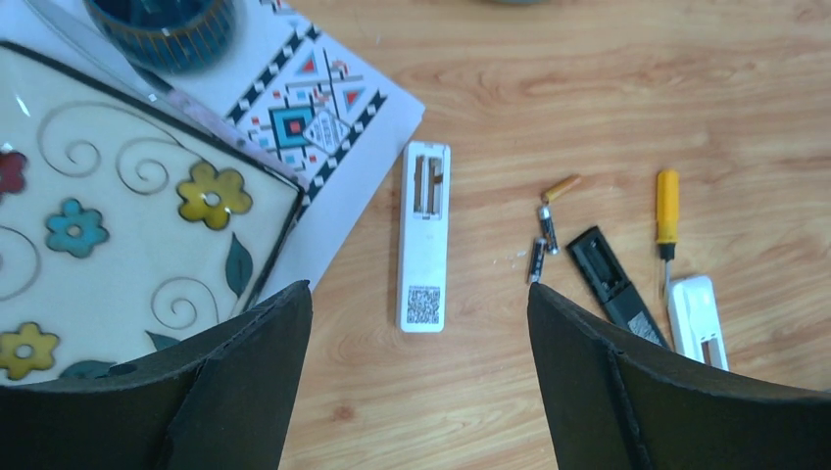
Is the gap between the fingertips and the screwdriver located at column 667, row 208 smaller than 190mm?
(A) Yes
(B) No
B
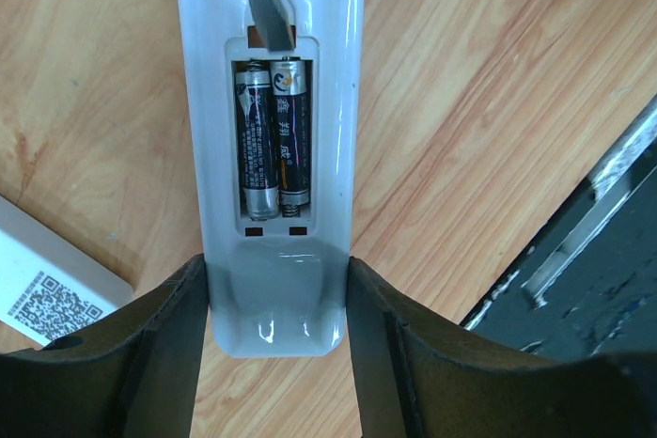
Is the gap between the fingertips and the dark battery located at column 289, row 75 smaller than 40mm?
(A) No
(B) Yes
A
